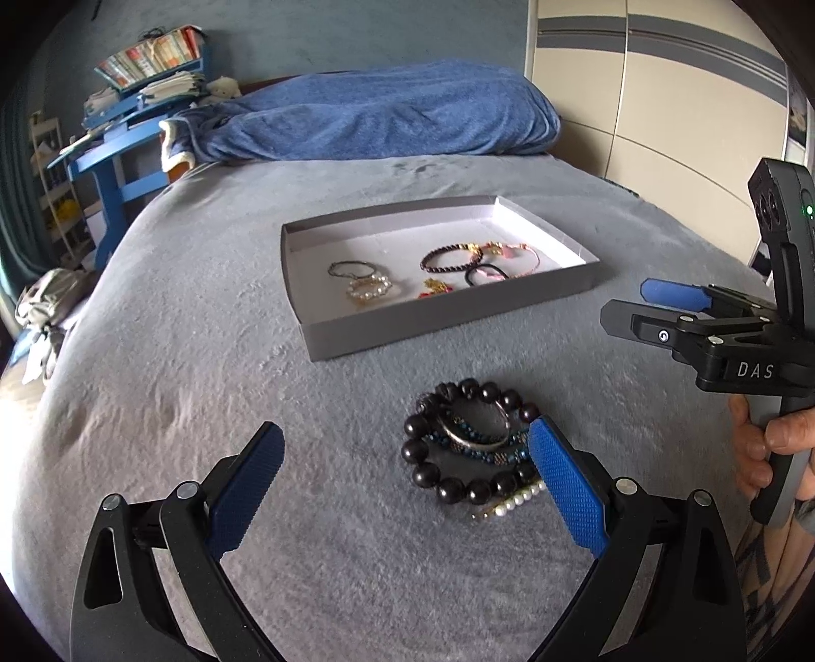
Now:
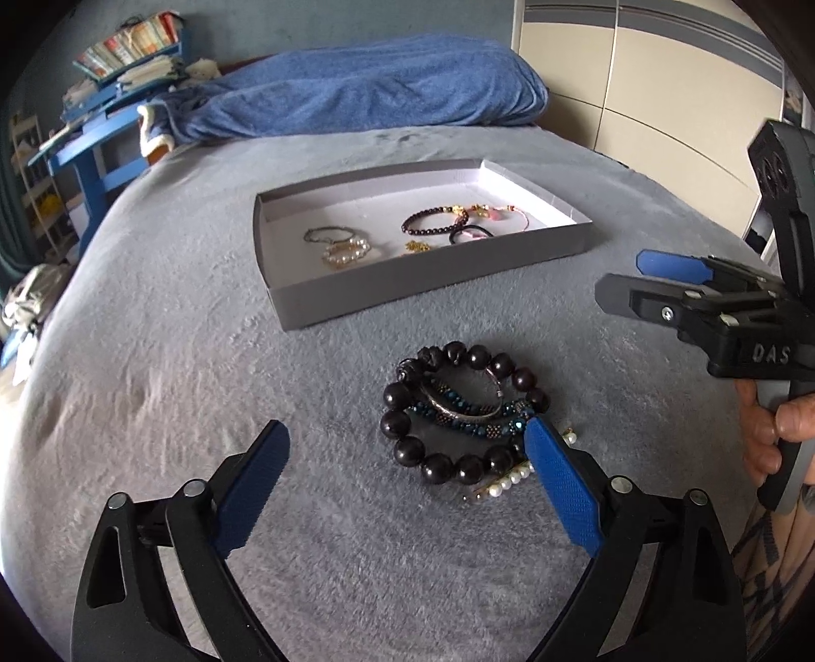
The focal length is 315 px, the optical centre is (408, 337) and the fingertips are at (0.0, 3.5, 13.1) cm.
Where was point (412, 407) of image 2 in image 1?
[429, 436]
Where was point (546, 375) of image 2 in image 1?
[551, 409]
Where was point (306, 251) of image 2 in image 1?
[331, 285]
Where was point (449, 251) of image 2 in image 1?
[464, 293]
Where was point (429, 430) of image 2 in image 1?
[443, 456]
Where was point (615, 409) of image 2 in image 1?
[612, 439]
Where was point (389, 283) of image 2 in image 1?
[409, 322]
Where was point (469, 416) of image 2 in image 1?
[480, 445]
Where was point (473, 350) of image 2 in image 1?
[485, 386]
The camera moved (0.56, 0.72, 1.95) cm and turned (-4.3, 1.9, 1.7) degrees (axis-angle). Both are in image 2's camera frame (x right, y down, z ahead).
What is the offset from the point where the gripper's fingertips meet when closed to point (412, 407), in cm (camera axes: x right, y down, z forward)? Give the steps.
In image 1: (429, 436)
Lens distortion: small
Without the rotation = (429, 436) rotated by (4.3, -1.9, -1.7) degrees = (421, 410)
Shift in x = 421 - 412 = 9 px, too small to triangulate
Depth by eye ~ 15.8 cm
Right of the camera = (x - centre x) * depth / focal length = (412 - 408) * 15.8 / 315 = 0.2 cm
Down from the camera = (y - centre y) * depth / focal length = (407 - 337) * 15.8 / 315 = 3.5 cm
From the fingertips = (right, down, depth) - fingertips = (0.2, 3.5, 15.8) - (0.0, 3.5, 13.1) = (0.2, 0.0, 2.7) cm
Between the fingers? no
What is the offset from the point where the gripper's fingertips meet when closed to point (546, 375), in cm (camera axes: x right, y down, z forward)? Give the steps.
In image 1: (551, 409)
Lens distortion: small
Without the rotation = (551, 409) rotated by (4.3, -1.9, -1.7) degrees = (538, 380)
Shift in x = 538 - 546 = -8 px, too small to triangulate
Depth by eye ~ 17.4 cm
Right of the camera ~ 8.3 cm
Down from the camera ~ 2.3 cm
From the fingertips = (right, down, depth) - fingertips = (8.3, 2.3, 17.4) - (0.0, 3.5, 13.1) = (8.3, -1.2, 4.3) cm
Between the fingers? no
